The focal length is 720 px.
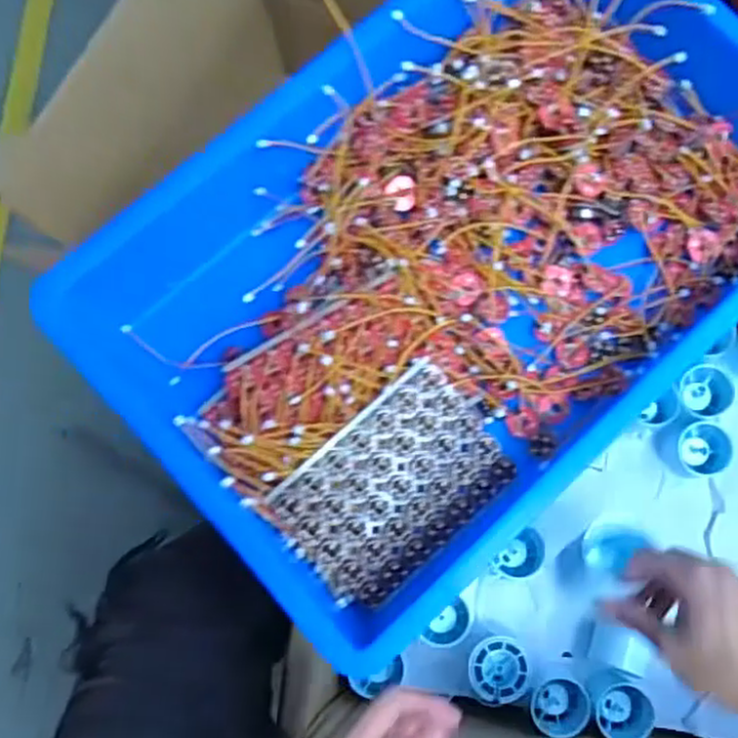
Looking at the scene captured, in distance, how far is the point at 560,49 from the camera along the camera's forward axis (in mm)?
481

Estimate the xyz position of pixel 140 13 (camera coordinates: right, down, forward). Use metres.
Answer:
(-0.231, -0.362, 0.815)

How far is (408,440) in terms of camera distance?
1.457 feet

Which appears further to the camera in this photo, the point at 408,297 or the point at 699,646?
the point at 408,297

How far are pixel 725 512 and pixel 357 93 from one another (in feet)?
1.620

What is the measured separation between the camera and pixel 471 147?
0.472 m

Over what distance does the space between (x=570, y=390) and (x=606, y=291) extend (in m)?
0.071

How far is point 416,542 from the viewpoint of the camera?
17.52 inches

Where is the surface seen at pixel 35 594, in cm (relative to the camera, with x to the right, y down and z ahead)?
(-46.1, 31.9, 102.4)

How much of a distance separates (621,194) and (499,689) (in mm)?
410

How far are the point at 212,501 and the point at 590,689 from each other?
0.404 m

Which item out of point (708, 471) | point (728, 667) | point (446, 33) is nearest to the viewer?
point (728, 667)

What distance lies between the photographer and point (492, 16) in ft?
1.672

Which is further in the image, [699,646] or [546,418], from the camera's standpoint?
[546,418]

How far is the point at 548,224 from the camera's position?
1.592 feet

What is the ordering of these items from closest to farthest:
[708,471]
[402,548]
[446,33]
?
[402,548], [446,33], [708,471]

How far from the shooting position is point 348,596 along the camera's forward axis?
43.8 centimetres

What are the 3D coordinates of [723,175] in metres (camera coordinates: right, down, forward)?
(0.243, -0.131, 0.485)

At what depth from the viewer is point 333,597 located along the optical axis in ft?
1.423

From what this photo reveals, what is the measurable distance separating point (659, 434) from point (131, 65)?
66.8 centimetres

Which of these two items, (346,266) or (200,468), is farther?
(346,266)

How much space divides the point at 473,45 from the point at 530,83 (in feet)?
0.148

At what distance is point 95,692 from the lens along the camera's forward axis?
41.0 cm
